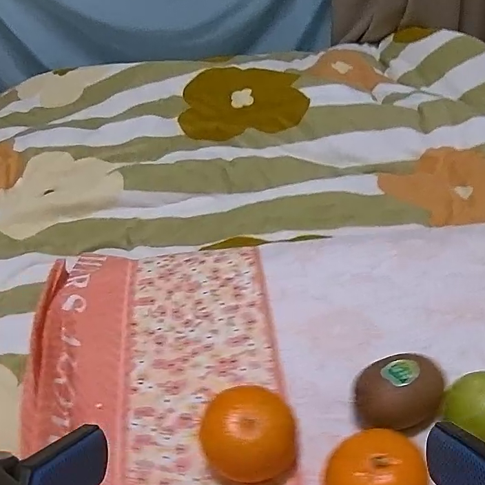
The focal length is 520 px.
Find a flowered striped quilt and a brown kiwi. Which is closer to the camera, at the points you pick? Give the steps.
Flowered striped quilt: pixel (207, 145), depth ≈ 91.8 cm
Brown kiwi: pixel (400, 390), depth ≈ 30.4 cm
Compare the depths: 30.4 < 91.8
Closer to the camera: brown kiwi
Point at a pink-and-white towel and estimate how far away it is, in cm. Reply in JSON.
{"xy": [345, 303], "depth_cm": 40.6}
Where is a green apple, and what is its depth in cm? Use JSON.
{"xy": [483, 408], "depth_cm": 28.4}
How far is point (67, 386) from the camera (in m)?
0.343
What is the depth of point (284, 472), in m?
0.309
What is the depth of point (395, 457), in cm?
26.2
